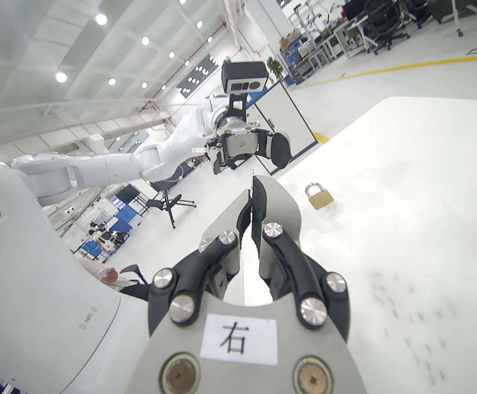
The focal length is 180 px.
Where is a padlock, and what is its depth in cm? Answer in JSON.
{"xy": [322, 199], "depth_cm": 38.0}
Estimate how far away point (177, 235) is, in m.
3.144
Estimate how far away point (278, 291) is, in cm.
8.0
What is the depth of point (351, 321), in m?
0.205
